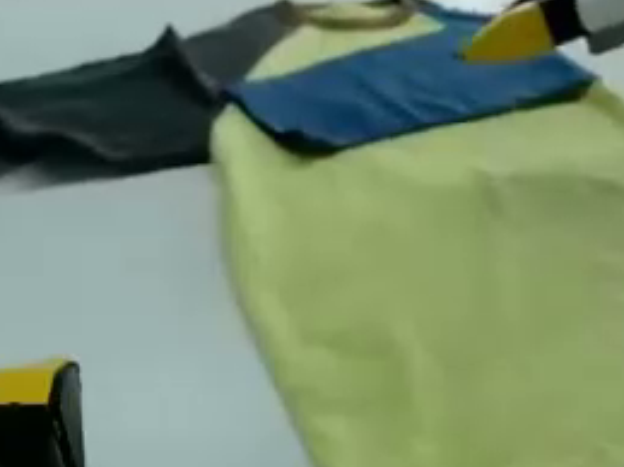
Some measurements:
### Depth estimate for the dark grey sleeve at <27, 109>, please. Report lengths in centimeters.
approx. 29.1 cm

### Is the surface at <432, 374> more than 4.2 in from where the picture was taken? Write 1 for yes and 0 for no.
1

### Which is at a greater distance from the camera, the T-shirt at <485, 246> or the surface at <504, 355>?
the T-shirt at <485, 246>

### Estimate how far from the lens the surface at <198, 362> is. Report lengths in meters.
approx. 0.201 m

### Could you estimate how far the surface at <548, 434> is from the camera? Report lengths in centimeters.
approx. 18.5 cm

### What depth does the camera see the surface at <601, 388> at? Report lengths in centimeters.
approx. 19.8 cm

